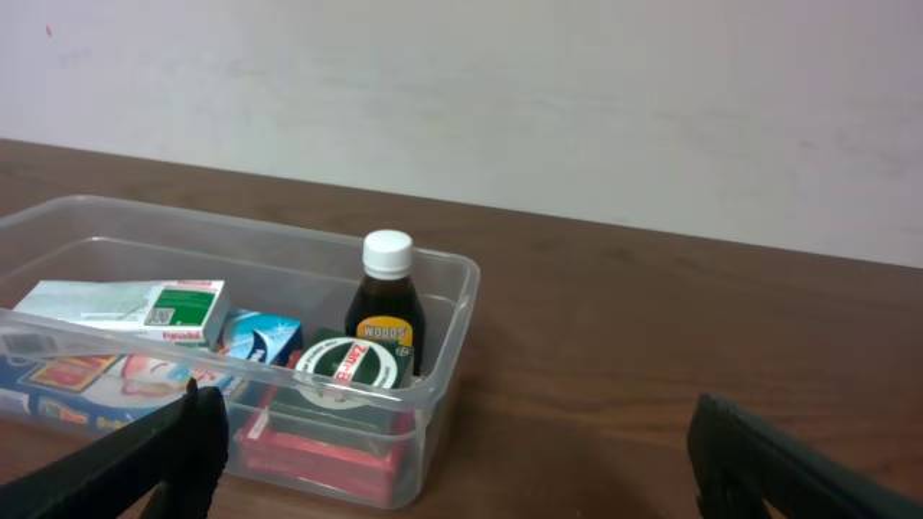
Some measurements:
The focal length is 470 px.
What's the left-right separation from the fingertips to the container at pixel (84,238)?
Options: 11.1 inches left | 11.1 inches right
11.1 inches left
Teleop check — nudging the hand 20 inches forward, would it still be short of the container?
Options: No | Yes
No
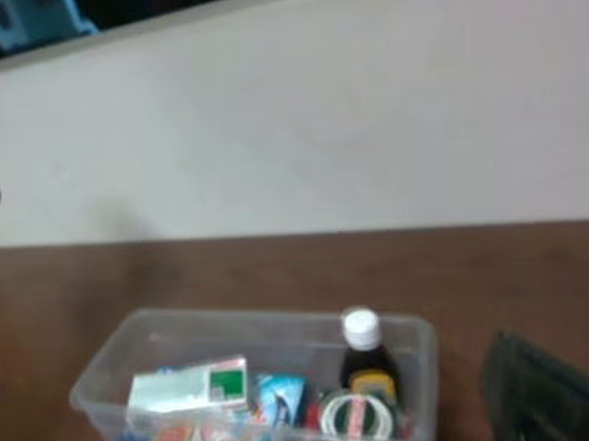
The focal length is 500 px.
What's the left-right separation from the fingertips to the container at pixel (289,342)?
Options: 2.0 inches right | 2.0 inches left
2.0 inches right
Teleop check — nudging the hand 5 inches forward, would it still be short of the container?
Options: Yes | No
Yes
